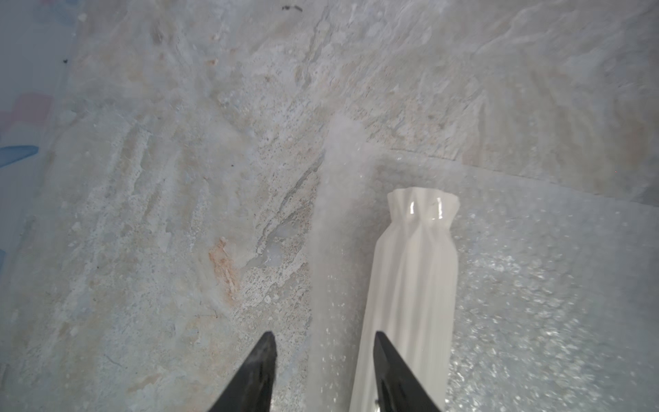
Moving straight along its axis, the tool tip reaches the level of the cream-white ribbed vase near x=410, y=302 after 5.5 cm.
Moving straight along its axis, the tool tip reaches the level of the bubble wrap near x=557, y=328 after 6.9 cm.
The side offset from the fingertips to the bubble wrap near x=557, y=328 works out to 19.7 cm right.
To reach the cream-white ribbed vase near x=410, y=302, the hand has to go right.
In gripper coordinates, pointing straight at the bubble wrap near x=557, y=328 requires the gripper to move down.
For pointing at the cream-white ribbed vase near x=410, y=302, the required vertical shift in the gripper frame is down.
